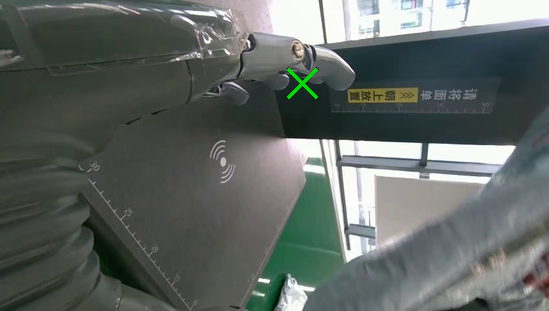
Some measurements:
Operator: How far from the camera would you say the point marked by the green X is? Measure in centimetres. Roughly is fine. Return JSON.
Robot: {"answer_cm": 45}
